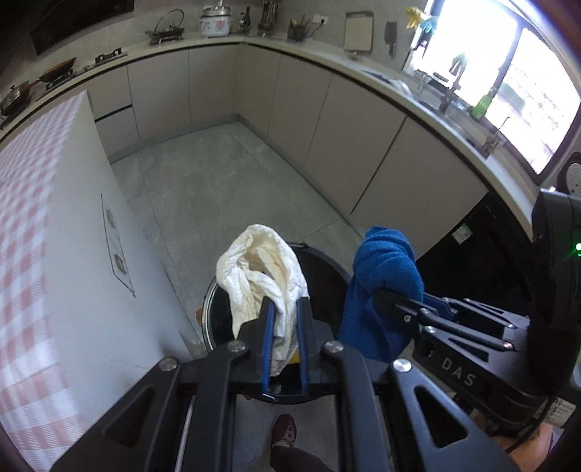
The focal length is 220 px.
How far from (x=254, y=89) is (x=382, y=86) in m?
1.046

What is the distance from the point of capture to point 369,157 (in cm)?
94.2

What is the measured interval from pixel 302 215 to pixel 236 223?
391 mm

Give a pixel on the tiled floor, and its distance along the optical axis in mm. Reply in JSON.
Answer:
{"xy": [218, 182], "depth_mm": 1339}

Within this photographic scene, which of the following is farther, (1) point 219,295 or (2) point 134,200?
(2) point 134,200

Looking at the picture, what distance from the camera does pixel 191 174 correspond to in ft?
4.386

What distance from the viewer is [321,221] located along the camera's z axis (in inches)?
51.33

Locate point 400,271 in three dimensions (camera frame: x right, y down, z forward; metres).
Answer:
(0.080, 0.017, 0.137)

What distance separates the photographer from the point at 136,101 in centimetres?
104.5

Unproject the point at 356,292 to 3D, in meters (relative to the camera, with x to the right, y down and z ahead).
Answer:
(0.059, 0.037, 0.172)

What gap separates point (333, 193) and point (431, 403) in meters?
1.329

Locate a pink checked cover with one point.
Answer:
(25, 218)

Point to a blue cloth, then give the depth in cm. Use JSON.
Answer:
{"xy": [385, 276], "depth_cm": 14.2}

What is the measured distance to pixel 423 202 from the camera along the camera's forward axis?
0.815 meters

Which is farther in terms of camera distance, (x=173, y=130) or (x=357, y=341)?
(x=173, y=130)

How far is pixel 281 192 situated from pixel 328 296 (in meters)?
1.080

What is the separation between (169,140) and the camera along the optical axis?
150.9 cm

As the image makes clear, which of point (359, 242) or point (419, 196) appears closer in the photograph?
point (419, 196)

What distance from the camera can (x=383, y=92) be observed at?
68.5cm

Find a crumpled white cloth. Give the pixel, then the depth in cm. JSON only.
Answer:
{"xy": [261, 269], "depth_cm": 14.5}

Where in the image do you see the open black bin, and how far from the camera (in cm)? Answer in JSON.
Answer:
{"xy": [327, 269], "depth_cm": 36.2}

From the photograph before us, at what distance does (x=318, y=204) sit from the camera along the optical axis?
54.06 inches
